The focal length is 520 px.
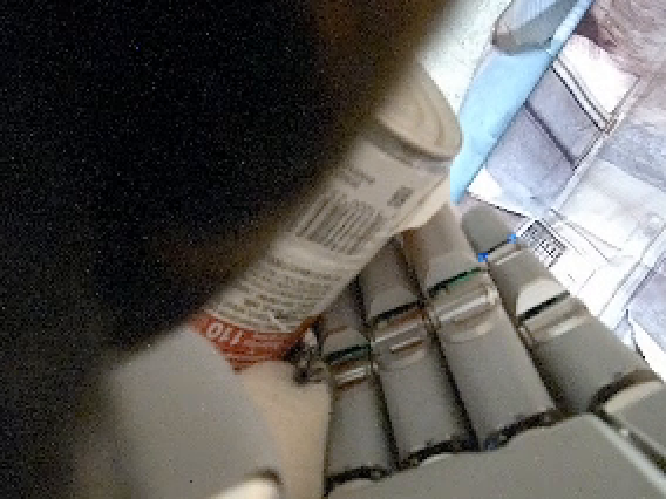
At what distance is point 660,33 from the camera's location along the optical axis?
68.4 cm

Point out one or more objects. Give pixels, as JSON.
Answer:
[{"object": "can", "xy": [336, 240]}]

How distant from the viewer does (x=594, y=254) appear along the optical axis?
642mm

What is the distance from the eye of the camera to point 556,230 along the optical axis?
0.711 m

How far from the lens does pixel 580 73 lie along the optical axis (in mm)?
733

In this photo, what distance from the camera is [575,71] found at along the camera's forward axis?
73.5cm

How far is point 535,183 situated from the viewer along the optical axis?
769mm

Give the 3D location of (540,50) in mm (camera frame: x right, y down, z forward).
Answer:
(289, -248, 756)

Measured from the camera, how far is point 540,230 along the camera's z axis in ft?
2.428

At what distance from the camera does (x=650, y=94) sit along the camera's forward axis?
2.174 feet

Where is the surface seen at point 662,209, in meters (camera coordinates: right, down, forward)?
(0.370, -0.038, 0.587)
